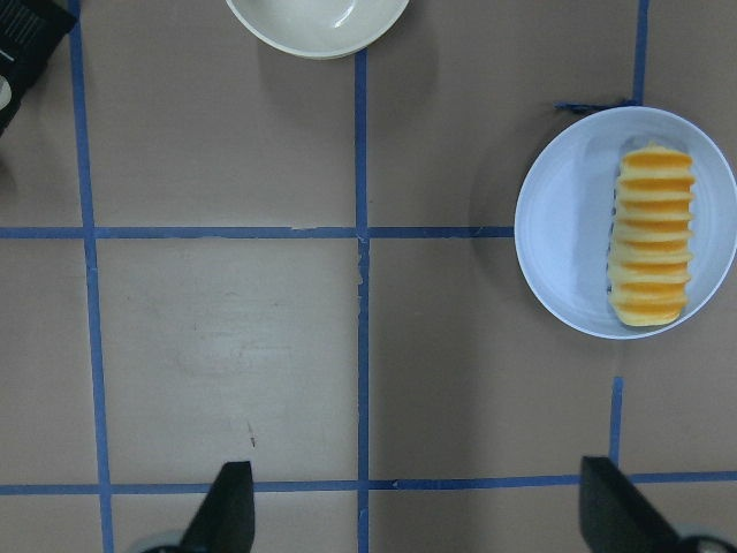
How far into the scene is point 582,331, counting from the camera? 46.8 centimeters
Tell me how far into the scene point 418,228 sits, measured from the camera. 47.9 centimeters
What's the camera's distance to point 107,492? 50.0 centimeters
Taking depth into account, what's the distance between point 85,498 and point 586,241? 52.2 centimeters
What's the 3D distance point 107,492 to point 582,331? 46.0 centimeters
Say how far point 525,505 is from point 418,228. 28.8 centimeters
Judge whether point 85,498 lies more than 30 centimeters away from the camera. Yes
